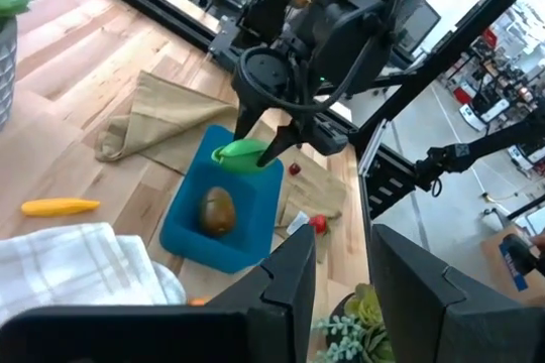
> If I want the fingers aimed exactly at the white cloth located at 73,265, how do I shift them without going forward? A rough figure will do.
0.24 metres left, 0.12 metres down.
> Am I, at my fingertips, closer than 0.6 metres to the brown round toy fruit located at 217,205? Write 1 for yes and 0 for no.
1
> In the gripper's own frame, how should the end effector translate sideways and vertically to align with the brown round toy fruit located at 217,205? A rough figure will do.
0.14 metres left, 0.11 metres down.
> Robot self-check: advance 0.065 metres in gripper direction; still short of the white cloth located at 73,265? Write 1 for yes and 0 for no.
1
